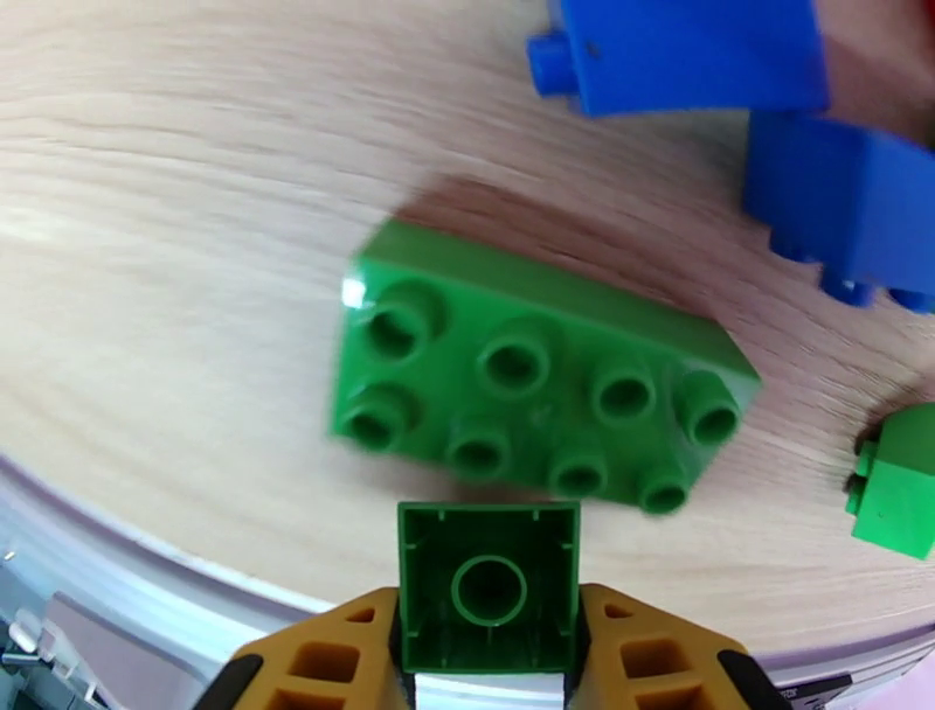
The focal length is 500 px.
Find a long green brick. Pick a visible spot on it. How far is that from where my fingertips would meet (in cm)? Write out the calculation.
Where the fingertips would meet: at (493, 612), depth ≈ 9.0 cm
Long green brick: at (539, 403), depth ≈ 6.9 cm
Ahead = object depth - fingertip depth = 6.9 - 9.0 = -2.1 cm
Right of the fingertips ≈ 0.6 cm
Down from the fingertips ≈ -4.4 cm
Straight-line distance = sqrt(ahead^2 + right^2 + down^2) = sqrt((-2.1)^2 + 0.6^2 + (-4.4)^2) = 4.9 cm
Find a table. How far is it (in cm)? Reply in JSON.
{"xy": [177, 209], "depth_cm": 7.4}
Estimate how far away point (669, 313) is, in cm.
7.7
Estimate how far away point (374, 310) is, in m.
0.06
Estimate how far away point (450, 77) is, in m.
0.06
